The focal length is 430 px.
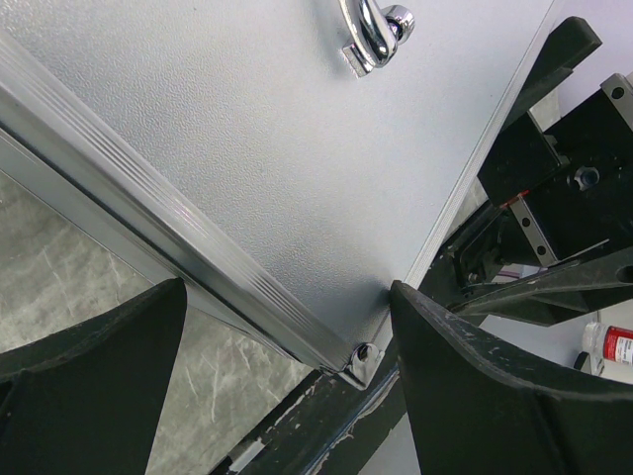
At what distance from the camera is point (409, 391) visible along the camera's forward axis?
0.398ft

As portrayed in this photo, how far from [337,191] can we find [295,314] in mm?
39

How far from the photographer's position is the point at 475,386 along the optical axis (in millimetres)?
77

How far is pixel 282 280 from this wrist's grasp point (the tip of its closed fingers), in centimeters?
3.0

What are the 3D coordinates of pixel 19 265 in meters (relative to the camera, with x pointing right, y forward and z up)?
(-0.150, 0.209, -0.014)

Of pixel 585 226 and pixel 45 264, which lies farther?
pixel 585 226

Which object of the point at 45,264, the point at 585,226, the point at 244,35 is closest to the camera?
the point at 244,35

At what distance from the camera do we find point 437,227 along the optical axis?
0.543 ft

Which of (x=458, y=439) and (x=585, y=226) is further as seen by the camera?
(x=585, y=226)

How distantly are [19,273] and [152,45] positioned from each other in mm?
174

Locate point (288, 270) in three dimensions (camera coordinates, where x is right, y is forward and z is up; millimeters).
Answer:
(-8, 121, -9)

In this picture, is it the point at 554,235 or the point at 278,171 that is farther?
the point at 554,235

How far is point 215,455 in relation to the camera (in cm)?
29.7

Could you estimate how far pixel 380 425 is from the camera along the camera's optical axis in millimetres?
409

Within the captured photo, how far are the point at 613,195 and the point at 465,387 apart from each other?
20.0cm

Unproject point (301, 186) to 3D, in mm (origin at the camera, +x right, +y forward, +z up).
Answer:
(-4, 122, 15)

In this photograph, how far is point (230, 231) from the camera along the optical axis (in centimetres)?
10.8

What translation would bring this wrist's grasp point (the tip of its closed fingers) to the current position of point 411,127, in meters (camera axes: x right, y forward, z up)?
(0.044, 0.003, 0.057)

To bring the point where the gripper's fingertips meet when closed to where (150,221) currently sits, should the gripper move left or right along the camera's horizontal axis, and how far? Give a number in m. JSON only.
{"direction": "left", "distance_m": 0.028}

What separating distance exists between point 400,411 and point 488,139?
1.072 ft

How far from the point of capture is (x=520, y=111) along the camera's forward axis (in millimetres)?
250

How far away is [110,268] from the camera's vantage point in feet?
0.784

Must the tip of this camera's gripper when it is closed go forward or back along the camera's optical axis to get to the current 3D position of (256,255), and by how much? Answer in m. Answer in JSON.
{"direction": "back", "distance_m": 0.035}

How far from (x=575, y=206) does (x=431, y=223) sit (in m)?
0.142

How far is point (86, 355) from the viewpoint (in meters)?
0.081

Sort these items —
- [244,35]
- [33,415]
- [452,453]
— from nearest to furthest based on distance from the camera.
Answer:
[33,415]
[452,453]
[244,35]

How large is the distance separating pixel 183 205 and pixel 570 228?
24.0cm
